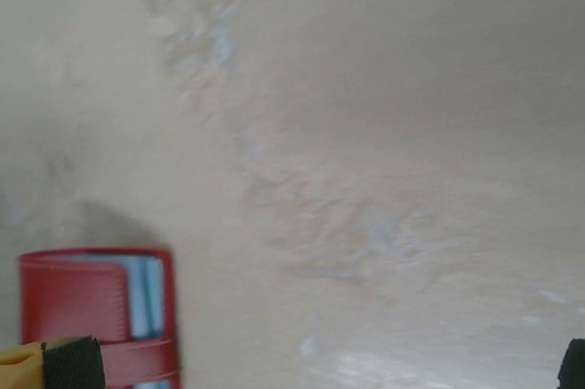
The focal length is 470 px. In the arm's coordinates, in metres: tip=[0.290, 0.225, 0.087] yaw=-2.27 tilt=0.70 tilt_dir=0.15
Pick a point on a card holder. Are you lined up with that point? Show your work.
Card holder: pixel (92, 319)
Where the gripper would land if lowered straight down: (449, 286)
Offset right in the picture ≈ -0.175 m
Offset up in the picture ≈ -0.034 m
Picture right, in the arm's axes = (cos(yaw), sin(yaw)) = (cos(-2.27), sin(-2.27)) = (-0.644, -0.765)
Picture up, in the arm's axes = (-sin(yaw), cos(yaw)) = (0.765, -0.644)
Move = offset right × picture right + offset up × picture up = -0.175 × (-0.644, -0.765) + (-0.034) × (0.765, -0.644) = (0.087, 0.156) m
New position = tip + move = (0.290, 0.225) + (0.087, 0.156) = (0.377, 0.381) m
Length of the move = √(0.087² + 0.156²) = 0.179 m
Lined up (within 0.02 m)? 0.179 ≥ 0.02, so no
